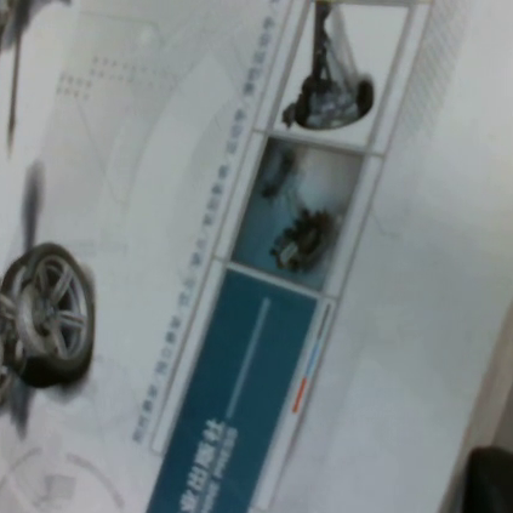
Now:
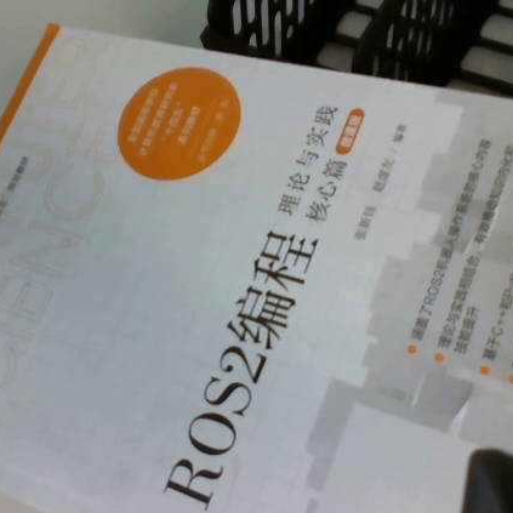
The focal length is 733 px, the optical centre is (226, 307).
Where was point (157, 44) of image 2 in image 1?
out of view
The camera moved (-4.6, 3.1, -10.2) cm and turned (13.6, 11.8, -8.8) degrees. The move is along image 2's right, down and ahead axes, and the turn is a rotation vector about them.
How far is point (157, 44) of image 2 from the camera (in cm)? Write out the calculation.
Same point in image 1: out of view, so can't triangulate
Depth by eye ≈ 31.2 cm
